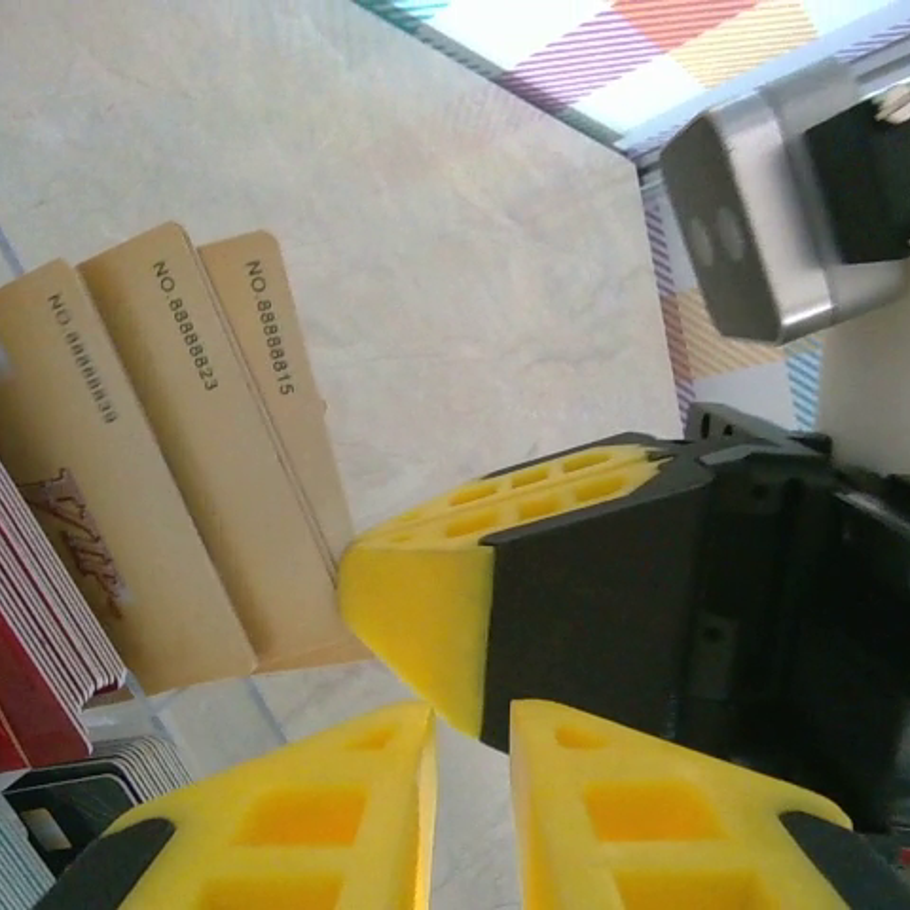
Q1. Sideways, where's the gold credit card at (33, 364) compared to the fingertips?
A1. 8.3 cm left

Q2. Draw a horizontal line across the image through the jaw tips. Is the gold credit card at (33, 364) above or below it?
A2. above

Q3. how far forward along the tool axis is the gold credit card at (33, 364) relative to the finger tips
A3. 6.6 cm

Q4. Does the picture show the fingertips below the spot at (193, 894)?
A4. no

